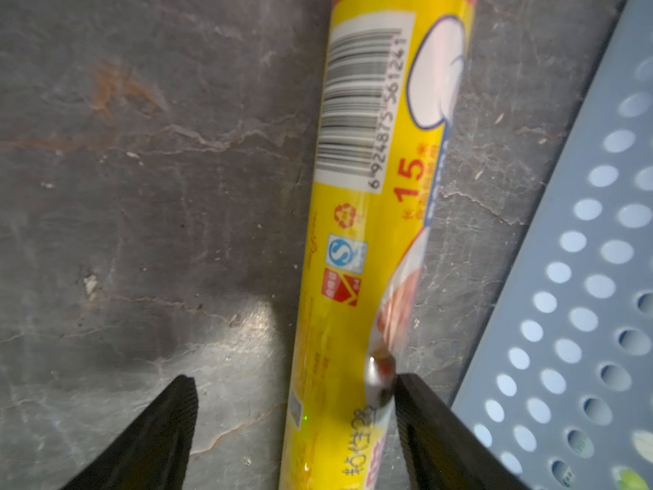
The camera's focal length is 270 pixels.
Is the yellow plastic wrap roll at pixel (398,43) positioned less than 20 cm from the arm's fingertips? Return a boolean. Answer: True
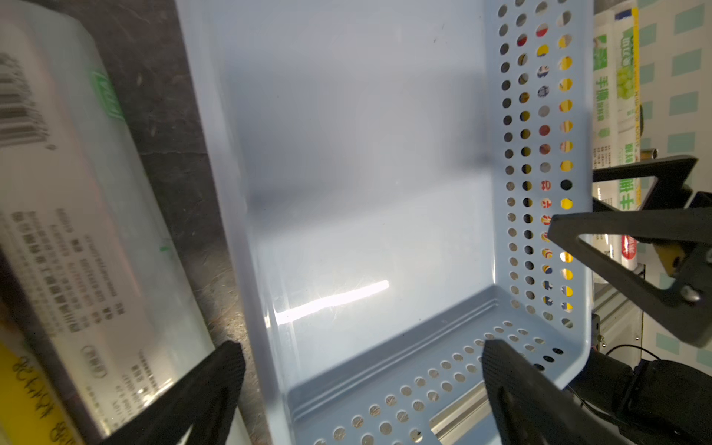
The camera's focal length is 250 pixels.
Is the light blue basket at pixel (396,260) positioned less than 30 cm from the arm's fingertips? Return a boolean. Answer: True
